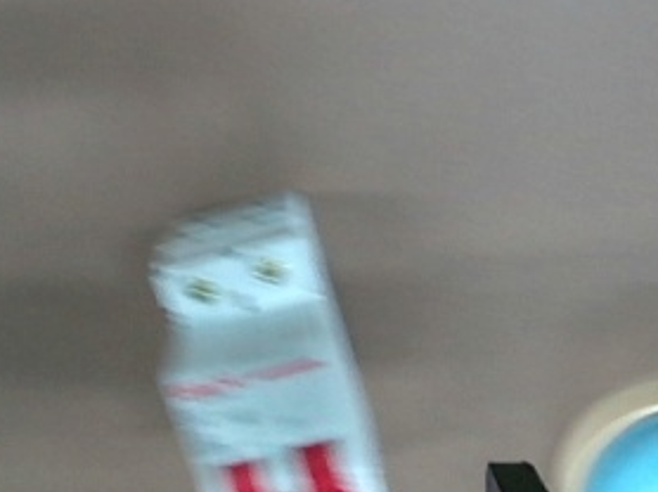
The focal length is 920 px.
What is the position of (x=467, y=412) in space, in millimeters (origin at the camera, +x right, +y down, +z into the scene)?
(41, 50, 287)

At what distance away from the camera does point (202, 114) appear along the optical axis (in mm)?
250

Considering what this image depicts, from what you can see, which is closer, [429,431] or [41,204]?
[41,204]

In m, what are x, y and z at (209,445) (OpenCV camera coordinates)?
(-0.027, 0.045, 0.212)

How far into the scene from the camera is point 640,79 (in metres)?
0.252

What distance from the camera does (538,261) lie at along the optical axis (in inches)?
10.63

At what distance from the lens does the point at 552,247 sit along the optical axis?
269 mm

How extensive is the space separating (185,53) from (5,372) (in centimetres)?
11.2

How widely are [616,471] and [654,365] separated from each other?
36 millimetres

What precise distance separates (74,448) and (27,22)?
0.131m

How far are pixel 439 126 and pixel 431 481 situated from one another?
113 mm

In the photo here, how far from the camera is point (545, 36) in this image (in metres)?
0.246

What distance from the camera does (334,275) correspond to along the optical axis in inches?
10.58

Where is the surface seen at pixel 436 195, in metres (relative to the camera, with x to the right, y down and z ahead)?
(0.030, -0.015, 0.261)

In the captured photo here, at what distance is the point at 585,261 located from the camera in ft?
0.888

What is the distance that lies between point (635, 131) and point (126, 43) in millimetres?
142

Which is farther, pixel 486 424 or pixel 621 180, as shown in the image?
pixel 486 424

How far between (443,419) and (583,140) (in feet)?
0.310

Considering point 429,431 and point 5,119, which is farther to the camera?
point 429,431

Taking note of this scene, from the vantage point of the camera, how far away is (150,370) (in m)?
0.276

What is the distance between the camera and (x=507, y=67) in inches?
9.79
